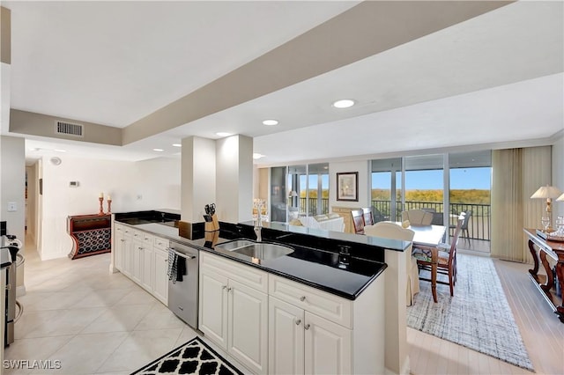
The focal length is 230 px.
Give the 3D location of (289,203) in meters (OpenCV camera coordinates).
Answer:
(0.27, 0.59, 8.34)

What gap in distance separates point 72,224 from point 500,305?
23.0 ft

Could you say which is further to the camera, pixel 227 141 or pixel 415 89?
pixel 227 141

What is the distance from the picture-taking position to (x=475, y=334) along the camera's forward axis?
2254 mm

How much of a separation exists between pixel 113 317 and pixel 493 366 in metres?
3.62

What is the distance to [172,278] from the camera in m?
2.38

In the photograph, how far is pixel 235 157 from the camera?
2822 mm

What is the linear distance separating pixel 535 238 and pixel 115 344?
5.08 metres

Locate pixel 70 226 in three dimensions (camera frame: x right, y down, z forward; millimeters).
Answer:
(-4130, 767, 4535)

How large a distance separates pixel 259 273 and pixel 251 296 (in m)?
0.20

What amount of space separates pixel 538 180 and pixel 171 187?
26.0 feet

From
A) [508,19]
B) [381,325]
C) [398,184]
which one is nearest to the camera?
[508,19]

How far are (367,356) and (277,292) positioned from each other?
2.14ft

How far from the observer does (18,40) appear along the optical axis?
138 cm

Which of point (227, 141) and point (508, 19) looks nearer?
point (508, 19)

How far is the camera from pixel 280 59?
1463mm

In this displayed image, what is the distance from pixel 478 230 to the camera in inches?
207

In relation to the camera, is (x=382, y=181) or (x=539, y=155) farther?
(x=382, y=181)

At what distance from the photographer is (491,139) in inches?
167

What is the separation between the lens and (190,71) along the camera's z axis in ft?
5.87

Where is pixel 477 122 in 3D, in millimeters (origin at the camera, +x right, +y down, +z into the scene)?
(2688, -892, 3191)

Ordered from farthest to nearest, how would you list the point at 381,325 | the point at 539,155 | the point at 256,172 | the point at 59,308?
the point at 256,172 → the point at 539,155 → the point at 59,308 → the point at 381,325

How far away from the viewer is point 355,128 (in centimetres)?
360
